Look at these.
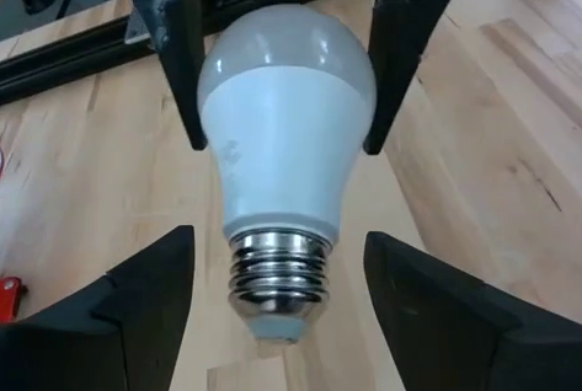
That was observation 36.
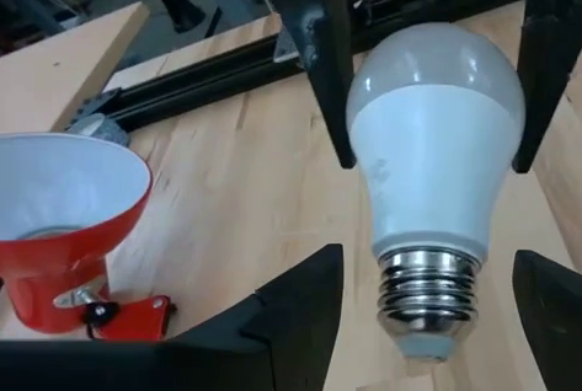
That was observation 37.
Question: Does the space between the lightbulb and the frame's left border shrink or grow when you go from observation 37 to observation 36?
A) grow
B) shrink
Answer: B) shrink

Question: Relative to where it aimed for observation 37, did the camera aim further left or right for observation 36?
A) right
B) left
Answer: A) right

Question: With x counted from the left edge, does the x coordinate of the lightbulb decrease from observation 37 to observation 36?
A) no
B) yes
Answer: B) yes

